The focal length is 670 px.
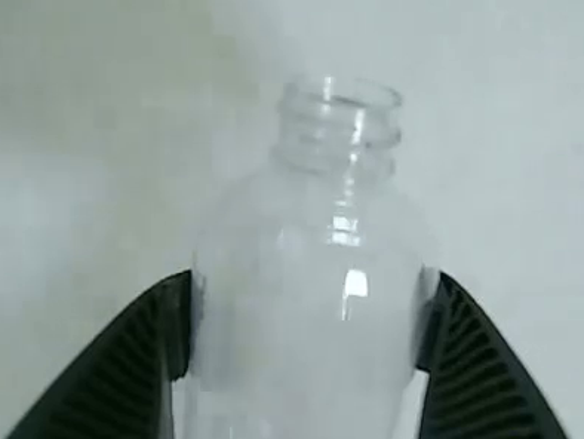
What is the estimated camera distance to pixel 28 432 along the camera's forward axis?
9.0 centimetres

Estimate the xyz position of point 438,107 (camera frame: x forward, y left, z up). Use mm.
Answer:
(169, -37, 29)

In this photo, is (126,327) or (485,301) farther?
(485,301)

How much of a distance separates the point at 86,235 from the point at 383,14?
91 mm

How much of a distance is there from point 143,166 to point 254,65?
3.7 centimetres

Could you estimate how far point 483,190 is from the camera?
0.178m

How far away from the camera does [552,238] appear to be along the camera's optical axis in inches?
7.31

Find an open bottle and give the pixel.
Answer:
(337,166)

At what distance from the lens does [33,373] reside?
0.183m

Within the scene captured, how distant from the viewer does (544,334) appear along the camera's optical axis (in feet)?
0.645

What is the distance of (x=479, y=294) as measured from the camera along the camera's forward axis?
18.9cm

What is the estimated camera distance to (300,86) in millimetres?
163

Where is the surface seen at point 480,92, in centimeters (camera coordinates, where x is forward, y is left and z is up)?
(16.9, -4.8, 3.2)

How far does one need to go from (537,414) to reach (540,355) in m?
0.113

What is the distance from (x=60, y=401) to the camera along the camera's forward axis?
3.76 inches

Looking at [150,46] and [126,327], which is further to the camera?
[150,46]

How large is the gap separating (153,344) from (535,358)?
0.131 metres
